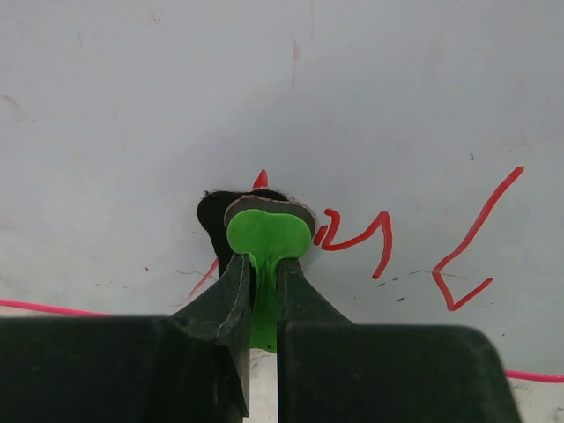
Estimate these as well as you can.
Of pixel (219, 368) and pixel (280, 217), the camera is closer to pixel (219, 368).
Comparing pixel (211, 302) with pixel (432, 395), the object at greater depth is pixel (211, 302).
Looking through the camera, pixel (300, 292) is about 0.10m away.
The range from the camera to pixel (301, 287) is 0.11m.
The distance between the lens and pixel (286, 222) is 0.13m.
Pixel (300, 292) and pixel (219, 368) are 0.04m apart.
